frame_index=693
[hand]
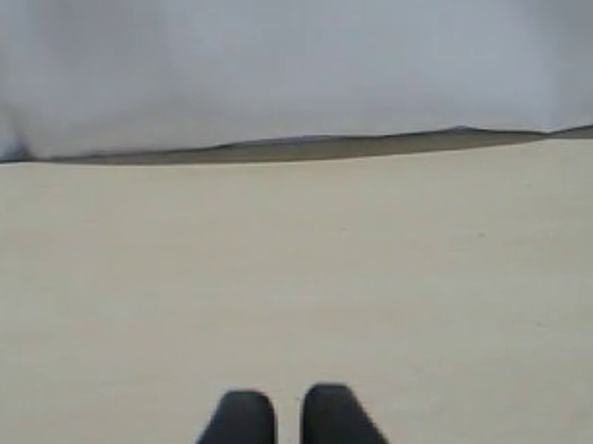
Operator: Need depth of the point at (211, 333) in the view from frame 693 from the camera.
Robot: In camera coordinates, the point at (211, 333) in the view from frame 693 has a depth of 52.4 centimeters.
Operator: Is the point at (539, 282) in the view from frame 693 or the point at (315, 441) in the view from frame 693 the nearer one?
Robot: Of the point at (539, 282) in the view from frame 693 and the point at (315, 441) in the view from frame 693, nearest the camera position is the point at (315, 441) in the view from frame 693.
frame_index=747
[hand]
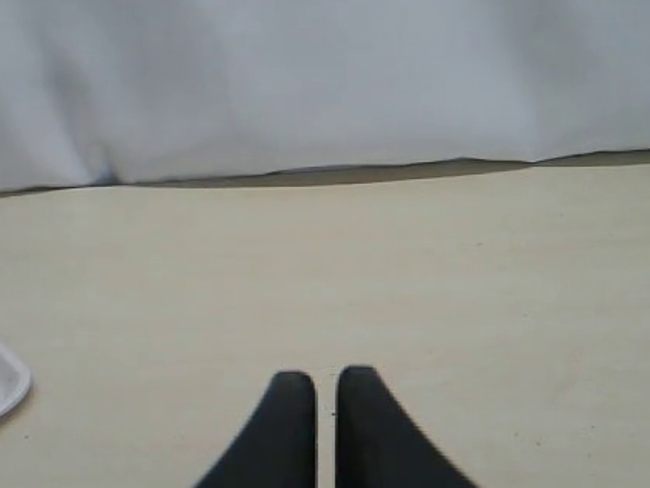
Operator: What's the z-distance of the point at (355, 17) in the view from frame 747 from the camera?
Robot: The distance between the lens and the point at (355, 17) in the view from frame 747 is 65.2 centimeters.
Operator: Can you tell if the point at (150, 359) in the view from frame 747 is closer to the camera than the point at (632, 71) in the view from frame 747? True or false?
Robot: True.
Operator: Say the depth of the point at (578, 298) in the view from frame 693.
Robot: The camera sees the point at (578, 298) in the view from frame 693 at a depth of 52.3 centimeters.
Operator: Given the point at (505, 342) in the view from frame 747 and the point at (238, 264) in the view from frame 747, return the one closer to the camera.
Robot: Checking the point at (505, 342) in the view from frame 747 against the point at (238, 264) in the view from frame 747, the one with less depth is the point at (505, 342) in the view from frame 747.
